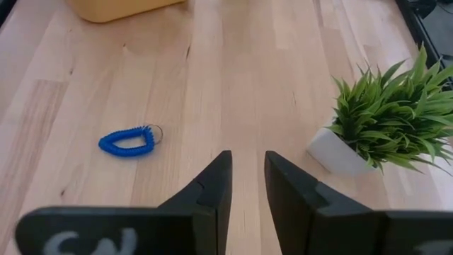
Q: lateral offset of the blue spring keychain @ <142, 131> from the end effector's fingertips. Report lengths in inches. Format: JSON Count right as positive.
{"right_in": -4.2}
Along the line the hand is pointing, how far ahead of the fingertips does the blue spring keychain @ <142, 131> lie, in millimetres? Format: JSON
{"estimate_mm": 148}
